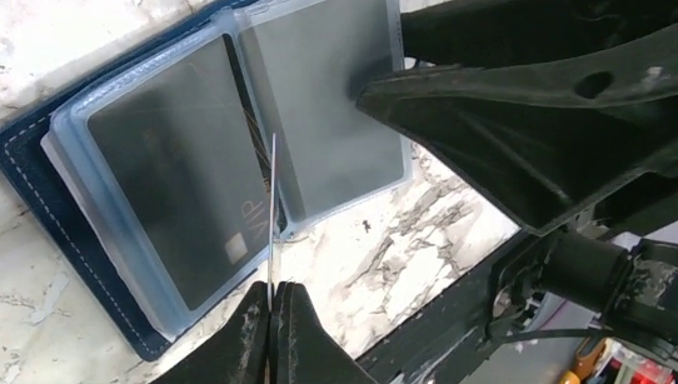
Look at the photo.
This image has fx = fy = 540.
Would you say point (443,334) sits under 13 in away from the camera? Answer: No.
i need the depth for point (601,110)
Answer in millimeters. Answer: 158 mm.
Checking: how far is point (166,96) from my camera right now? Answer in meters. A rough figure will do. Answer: 0.16 m.
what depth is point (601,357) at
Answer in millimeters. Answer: 839 mm.
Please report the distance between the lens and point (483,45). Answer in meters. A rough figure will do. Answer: 0.20 m.
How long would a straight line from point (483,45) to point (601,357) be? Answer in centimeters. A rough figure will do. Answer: 79 cm.
